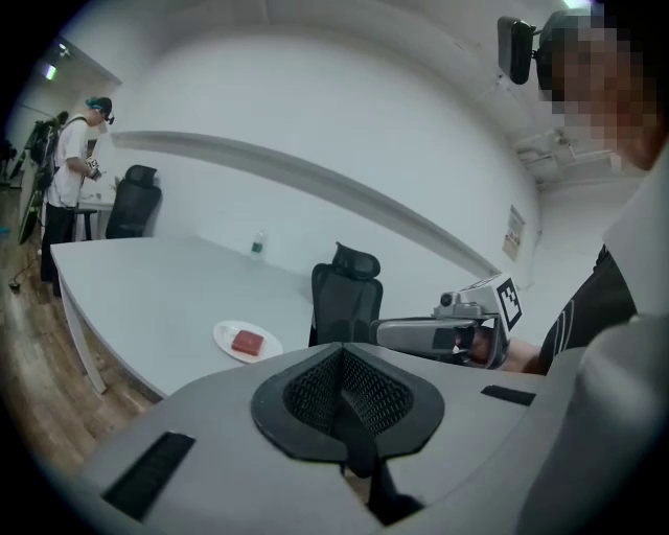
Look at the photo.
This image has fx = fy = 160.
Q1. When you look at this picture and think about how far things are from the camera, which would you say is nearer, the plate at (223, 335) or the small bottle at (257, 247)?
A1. The plate

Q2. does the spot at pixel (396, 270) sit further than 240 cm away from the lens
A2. No

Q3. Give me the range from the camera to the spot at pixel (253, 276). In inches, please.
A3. 28.8 in

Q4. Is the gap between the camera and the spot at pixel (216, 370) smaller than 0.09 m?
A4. No

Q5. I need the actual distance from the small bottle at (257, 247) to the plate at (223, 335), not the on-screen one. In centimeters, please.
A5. 79.4 cm

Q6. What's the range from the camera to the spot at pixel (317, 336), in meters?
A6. 0.661 m

